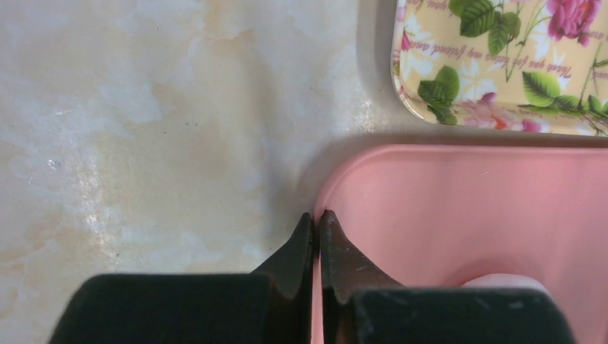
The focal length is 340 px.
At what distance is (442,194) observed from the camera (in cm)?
16.0

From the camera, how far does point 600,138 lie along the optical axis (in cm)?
17.2

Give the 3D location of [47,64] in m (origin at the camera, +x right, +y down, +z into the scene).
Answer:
(-0.086, -0.036, 0.117)

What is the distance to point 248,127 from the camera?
0.446 feet

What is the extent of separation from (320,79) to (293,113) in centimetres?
1.7

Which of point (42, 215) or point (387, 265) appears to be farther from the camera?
point (387, 265)

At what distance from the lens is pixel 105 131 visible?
12.6cm

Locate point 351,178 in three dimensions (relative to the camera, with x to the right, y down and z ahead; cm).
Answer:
(2.1, 0.3, 14.9)

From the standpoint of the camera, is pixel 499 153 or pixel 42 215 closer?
pixel 42 215

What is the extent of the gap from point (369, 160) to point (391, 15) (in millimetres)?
60

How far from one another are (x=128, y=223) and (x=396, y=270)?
0.404 ft

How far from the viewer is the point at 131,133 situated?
0.128 meters

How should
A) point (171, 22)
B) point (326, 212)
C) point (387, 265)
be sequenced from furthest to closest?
point (387, 265) → point (326, 212) → point (171, 22)

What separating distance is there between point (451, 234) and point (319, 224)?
78 millimetres

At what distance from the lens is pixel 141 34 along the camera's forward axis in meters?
0.120

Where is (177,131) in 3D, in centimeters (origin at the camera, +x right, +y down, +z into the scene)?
(-4.8, -1.5, 13.1)

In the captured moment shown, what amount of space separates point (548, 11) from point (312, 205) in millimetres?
135

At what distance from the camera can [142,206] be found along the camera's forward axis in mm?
136

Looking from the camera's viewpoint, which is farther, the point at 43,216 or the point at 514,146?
the point at 514,146

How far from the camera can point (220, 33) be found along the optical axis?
0.409ft

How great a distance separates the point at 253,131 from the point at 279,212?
1.45 inches

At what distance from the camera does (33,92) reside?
0.118m

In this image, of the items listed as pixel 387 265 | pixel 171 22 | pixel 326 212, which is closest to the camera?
pixel 171 22
